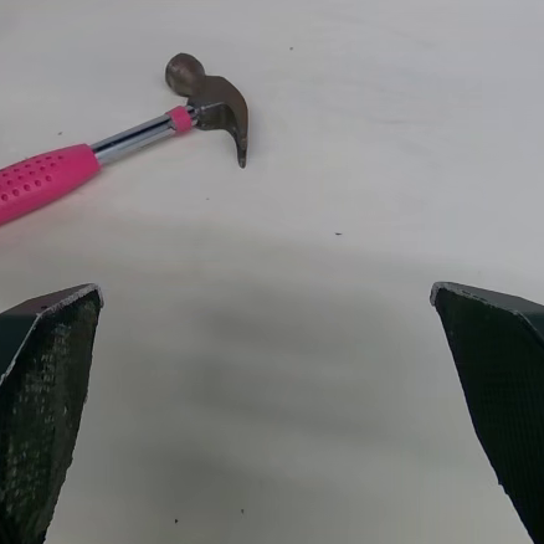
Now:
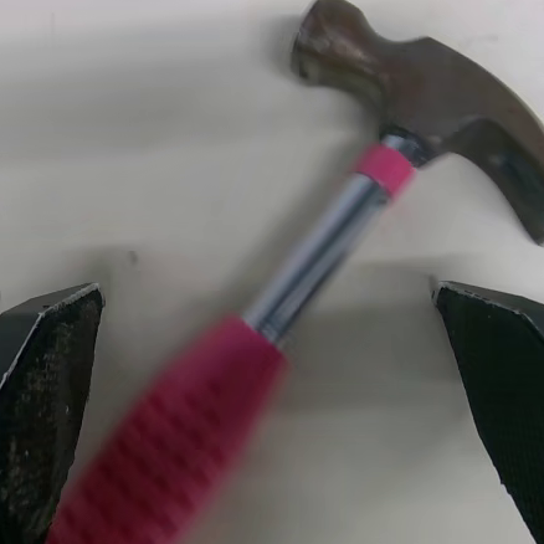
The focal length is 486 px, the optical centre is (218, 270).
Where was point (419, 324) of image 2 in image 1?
[170, 178]
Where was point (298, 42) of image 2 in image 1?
[167, 68]
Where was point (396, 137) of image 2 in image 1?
[190, 106]
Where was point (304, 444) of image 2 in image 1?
[92, 202]
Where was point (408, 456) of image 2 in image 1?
[134, 213]
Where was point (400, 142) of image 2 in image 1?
[190, 108]
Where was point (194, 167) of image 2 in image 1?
[104, 107]
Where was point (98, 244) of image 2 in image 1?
[45, 123]
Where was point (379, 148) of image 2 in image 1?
[181, 108]
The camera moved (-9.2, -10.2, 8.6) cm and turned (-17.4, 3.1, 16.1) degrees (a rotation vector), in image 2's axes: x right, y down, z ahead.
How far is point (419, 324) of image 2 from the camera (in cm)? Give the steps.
Same point in image 1: (170, 178)
Lens distortion: small
Without the rotation = (170, 178) rotated by (17.4, -3.1, -16.1) degrees = (88, 35)
Disparity in x = 88 − 419 = -331 px
Pixels from centre = 88 − 218 = -130 px
Depth = (focal length × move right − pixels from centre × move ahead) ÷ disparity = (486 × (-9.2) − (-130) × 8.6) ÷ (-331) = (-4471.2 − (-1118)) ÷ (-331) = -3353.2 ÷ (-331) = 10.1 cm
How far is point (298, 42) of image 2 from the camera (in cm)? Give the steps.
Same point in image 1: (167, 68)
Lens distortion: small
Without the rotation = (167, 68) rotated by (17.4, -3.1, -16.1) degrees = (38, -106)
Disparity in x = 38 − 298 = -260 px
Pixels from centre = 38 − 218 = -180 px
Depth = (focal length × move right − pixels from centre × move ahead) ÷ disparity = (486 × (-9.2) − (-180) × 8.6) ÷ (-260) = (-4471.2 − (-1548)) ÷ (-260) = -2923.2 ÷ (-260) = 11.2 cm
